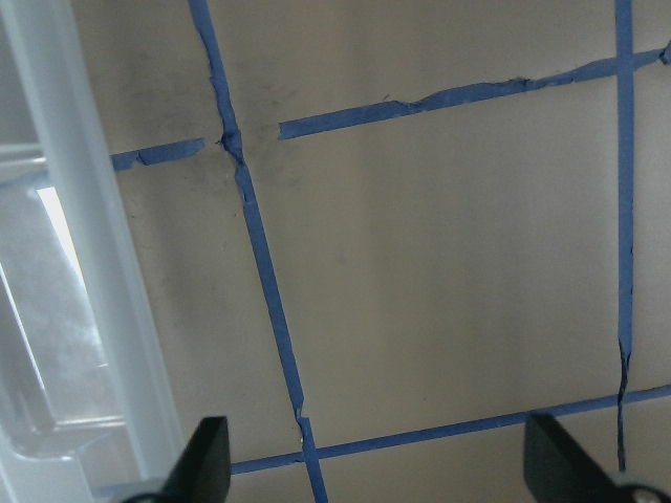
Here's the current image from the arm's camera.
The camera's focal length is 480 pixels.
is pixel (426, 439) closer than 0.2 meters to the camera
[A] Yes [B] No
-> [B]
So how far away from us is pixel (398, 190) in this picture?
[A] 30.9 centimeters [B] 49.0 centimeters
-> [A]
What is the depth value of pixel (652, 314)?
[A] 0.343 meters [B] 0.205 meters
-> [A]
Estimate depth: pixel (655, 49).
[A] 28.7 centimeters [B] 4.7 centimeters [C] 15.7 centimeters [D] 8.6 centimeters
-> [A]
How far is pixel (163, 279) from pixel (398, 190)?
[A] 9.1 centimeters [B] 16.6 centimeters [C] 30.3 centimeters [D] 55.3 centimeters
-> [B]
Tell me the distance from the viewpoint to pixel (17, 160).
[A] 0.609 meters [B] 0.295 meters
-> [B]
